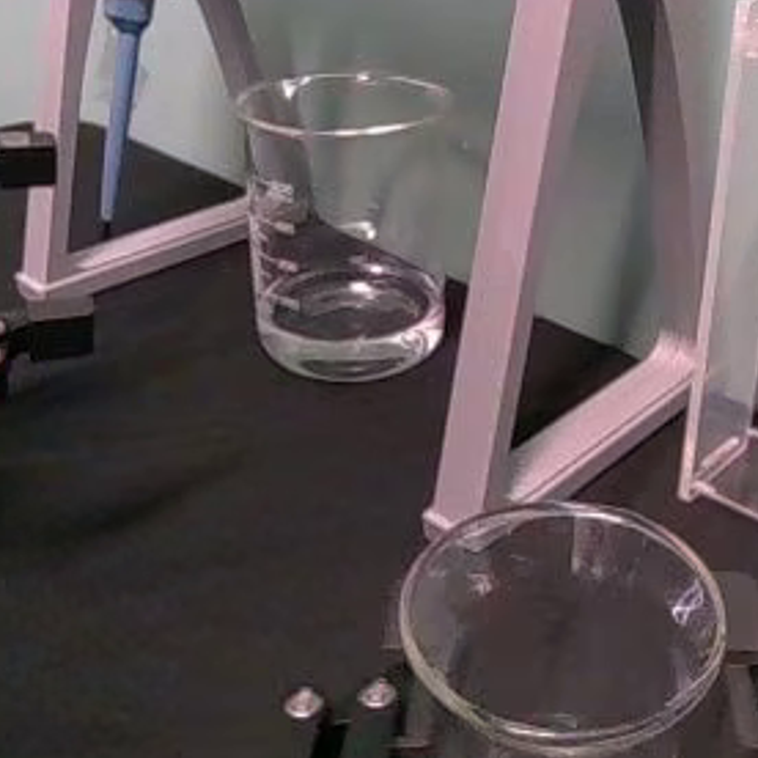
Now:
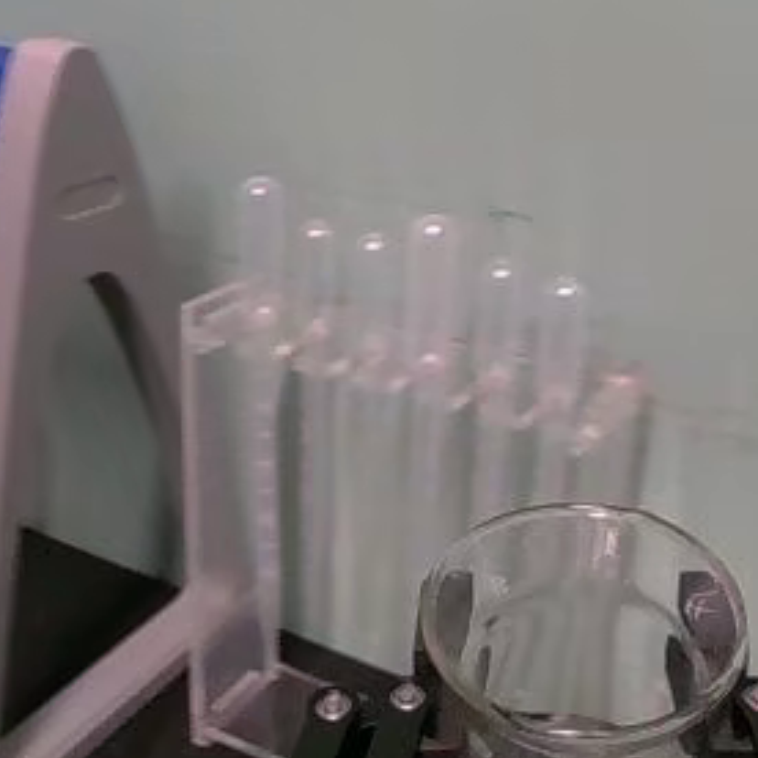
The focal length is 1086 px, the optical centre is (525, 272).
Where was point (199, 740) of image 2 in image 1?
[685, 493]
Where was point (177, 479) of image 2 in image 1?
[664, 226]
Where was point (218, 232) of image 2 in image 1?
out of view
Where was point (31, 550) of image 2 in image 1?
hidden
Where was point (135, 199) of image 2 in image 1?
out of view
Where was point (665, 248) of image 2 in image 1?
out of view
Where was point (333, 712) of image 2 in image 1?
on the gripper
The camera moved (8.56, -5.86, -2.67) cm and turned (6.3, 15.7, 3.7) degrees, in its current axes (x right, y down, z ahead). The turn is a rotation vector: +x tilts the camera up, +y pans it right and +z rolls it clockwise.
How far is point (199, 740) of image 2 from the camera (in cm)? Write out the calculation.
Match in image 1: (685, 493)
Lens distortion: small
Corrected for the turn = (685, 493) rotated by (-6.3, -15.7, -3.7) degrees = (404, 619)
Shift in x = 404 − 199 = 205 px
Pixels from centre = 404 − 525 = -121 px
Depth = (focal length × move right − pixels from centre × move ahead) ÷ shift = (1086 × 8.56 − (-121) × (-2.67)) ÷ 205 = (9296.16 − 323.07) ÷ 205 = 8973.09 ÷ 205 = 43.8 cm
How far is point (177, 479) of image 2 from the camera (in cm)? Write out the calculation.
Match in image 1: (664, 226)
Lens distortion: small
Corrected for the turn = (664, 226) rotated by (-6.3, -15.7, -3.7) degrees = (365, 347)
Shift in x = 365 − 177 = 188 px
Pixels from centre = 365 − 525 = -160 px
Depth = (focal length × move right − pixels from centre × move ahead) ÷ shift = (1086 × 8.56 − (-160) × (-2.67)) ÷ 188 = (9296.16 − 427.2) ÷ 188 = 8868.96 ÷ 188 = 47.2 cm
